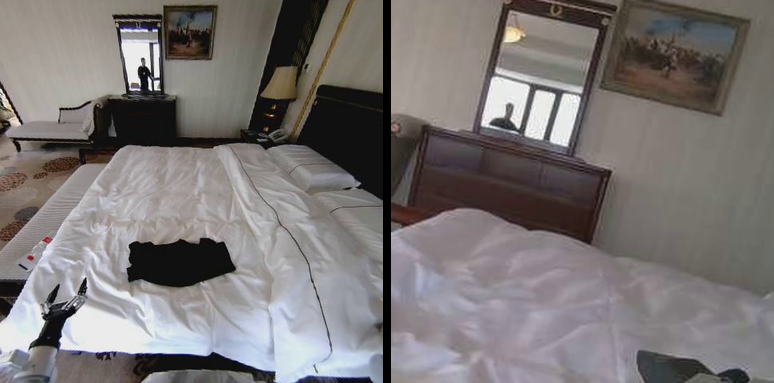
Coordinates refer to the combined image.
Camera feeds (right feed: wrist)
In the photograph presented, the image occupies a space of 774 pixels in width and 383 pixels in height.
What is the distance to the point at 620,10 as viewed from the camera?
3627 millimetres

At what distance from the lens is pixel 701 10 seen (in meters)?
3.654

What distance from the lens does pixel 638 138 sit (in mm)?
3682

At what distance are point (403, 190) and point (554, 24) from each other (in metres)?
1.410

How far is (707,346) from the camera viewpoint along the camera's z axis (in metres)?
0.975

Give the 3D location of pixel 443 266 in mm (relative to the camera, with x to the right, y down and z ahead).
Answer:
(-244, 130, 946)

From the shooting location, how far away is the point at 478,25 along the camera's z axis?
11.784ft

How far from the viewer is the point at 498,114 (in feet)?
11.801

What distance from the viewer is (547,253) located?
1.368 meters

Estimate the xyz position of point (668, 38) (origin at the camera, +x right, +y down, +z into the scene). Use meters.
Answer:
(0.507, -0.939, 3.649)

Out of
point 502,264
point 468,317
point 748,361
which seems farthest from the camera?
point 502,264

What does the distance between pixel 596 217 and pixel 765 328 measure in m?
2.030

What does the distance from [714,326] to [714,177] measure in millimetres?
2663

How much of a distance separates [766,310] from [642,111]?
2357 millimetres

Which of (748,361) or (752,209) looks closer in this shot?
(748,361)

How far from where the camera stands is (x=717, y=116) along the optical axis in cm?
369.6

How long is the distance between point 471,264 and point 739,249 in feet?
9.689

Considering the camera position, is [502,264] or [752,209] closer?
[502,264]

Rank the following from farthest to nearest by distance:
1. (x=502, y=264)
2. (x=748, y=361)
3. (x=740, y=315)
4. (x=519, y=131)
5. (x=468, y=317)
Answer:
(x=519, y=131)
(x=740, y=315)
(x=502, y=264)
(x=748, y=361)
(x=468, y=317)

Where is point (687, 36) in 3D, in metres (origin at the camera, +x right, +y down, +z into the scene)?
(0.624, -0.943, 3.655)

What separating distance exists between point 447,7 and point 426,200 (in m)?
1.295

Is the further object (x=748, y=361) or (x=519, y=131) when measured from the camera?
(x=519, y=131)

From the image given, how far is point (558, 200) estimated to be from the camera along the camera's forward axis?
10.547 feet
